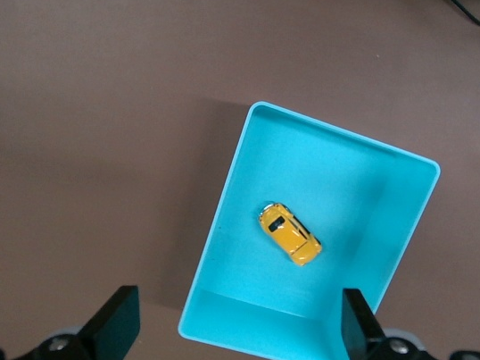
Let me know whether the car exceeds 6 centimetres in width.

no

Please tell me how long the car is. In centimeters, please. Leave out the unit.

10.3

